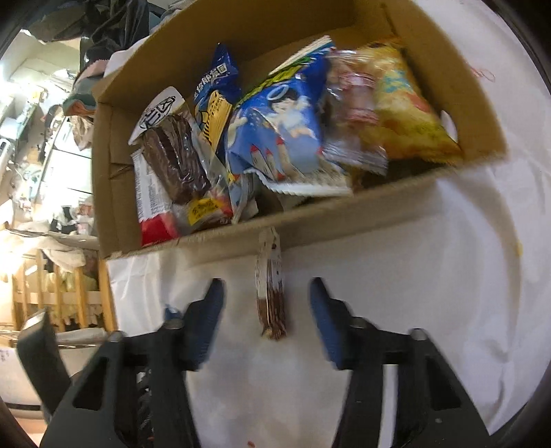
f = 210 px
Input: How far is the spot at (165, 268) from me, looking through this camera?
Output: Roughly 9.3 inches
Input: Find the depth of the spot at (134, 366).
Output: Roughly 2.2 inches
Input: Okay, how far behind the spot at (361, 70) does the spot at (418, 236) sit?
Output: Roughly 1.6 inches
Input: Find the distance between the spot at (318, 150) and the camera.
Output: Roughly 3.5 inches
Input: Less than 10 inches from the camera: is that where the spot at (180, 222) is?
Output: Yes
